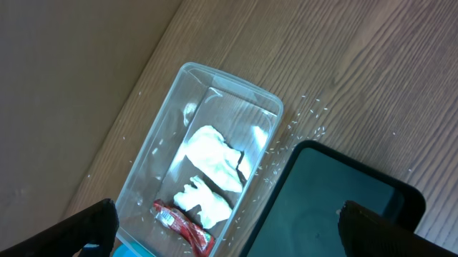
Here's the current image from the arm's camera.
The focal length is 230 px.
For the fingers to point straight at the red wrapper, how much horizontal and vertical travel is needed in millimetres? Answer in JSON. Positive means left and up.
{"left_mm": 108, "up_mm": -267}
How far is it, along the gripper's heading, from the fingertips to the red wrapper in millimetres? Answer in JSON.
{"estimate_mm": 256}
